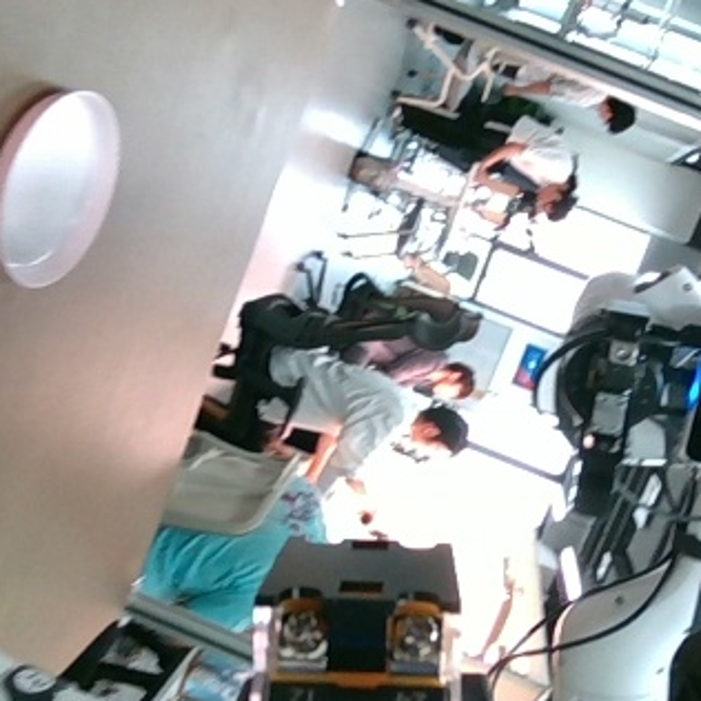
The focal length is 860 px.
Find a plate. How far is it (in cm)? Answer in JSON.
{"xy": [56, 165], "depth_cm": 73.4}
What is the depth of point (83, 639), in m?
1.316
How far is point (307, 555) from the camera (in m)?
0.144
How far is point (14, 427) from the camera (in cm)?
86.2
